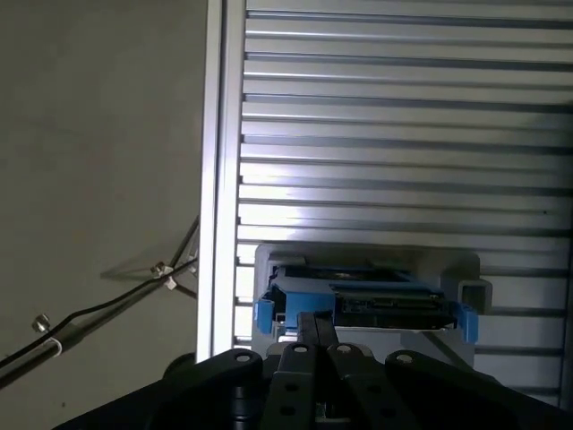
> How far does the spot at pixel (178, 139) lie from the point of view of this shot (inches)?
The depth is 44.9 inches.
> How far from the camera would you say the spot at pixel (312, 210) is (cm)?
Estimated at 34.3 centimetres.
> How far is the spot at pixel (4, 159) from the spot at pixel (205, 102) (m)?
About 1.183 metres.
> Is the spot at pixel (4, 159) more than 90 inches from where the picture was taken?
No
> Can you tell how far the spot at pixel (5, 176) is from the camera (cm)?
Estimated at 115.0 centimetres.
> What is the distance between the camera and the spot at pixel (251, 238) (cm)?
The depth is 34.5 centimetres.
